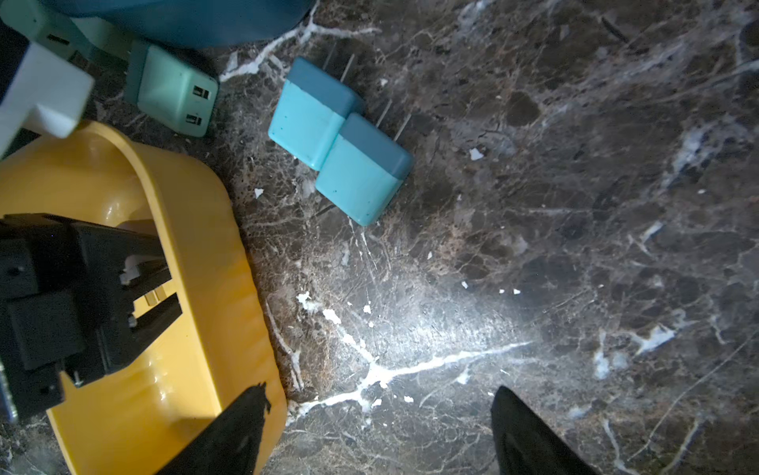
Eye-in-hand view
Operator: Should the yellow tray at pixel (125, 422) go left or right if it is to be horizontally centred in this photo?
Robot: Right.
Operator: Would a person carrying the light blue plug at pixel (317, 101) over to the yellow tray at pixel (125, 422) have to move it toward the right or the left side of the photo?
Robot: Left.
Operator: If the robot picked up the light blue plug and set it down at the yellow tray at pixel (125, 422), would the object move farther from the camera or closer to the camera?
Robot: Farther.
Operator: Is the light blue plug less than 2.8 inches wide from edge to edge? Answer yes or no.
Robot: Yes.
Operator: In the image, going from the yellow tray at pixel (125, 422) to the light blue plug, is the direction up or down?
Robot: Up.
